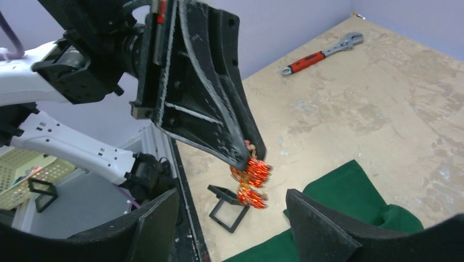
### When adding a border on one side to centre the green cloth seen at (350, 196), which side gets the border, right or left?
Right.

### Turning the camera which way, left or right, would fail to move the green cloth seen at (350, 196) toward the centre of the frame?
Left.

